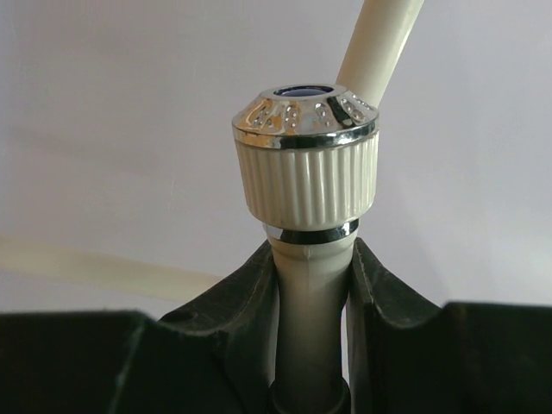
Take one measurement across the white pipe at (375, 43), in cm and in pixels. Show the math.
True size ≈ 2.4 cm
Endpoints: (353, 33), (400, 54)
Size in pixels = √((400 - 353)² + (54 - 33)²) = 51 px
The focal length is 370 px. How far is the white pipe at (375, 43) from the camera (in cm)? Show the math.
Distance from the camera = focal length · true size / size in pixels = 370 · 2.4 / 51 = 17.4 cm
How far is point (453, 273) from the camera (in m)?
0.607
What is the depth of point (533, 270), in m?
0.621
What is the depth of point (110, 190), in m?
0.508
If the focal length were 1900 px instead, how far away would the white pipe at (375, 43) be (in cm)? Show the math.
Distance from the camera = focal length · true size / size in pixels = 1900 · 2.4 / 51 = 89.4 cm
